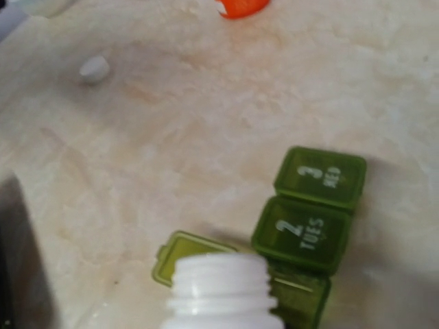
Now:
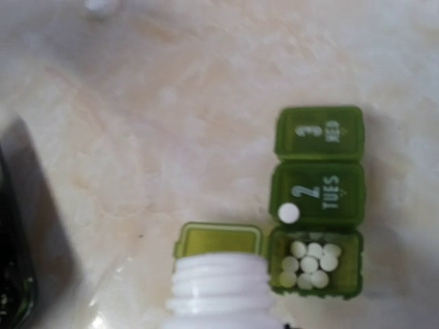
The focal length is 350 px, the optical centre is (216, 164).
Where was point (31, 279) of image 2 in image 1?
[8, 322]
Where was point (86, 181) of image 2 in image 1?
[69, 231]
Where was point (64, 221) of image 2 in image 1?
[47, 270]
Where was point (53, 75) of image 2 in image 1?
[46, 135]
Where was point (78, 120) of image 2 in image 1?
[66, 176]
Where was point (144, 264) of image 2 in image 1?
[118, 309]
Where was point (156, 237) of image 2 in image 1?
[131, 283]
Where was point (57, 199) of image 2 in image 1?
[41, 249]
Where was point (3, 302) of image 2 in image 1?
out of view
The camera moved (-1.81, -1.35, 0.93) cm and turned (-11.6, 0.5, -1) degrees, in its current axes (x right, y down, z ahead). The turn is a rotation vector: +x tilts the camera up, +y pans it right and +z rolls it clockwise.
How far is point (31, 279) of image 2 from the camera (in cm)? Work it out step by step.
In image 1: (8, 322)
Lens distortion: too large to triangulate
Depth by eye ≈ 17.6 cm
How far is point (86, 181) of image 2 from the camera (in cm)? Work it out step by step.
In image 1: (69, 231)
Lens distortion: too large to triangulate
Depth by eye ≈ 23.0 cm
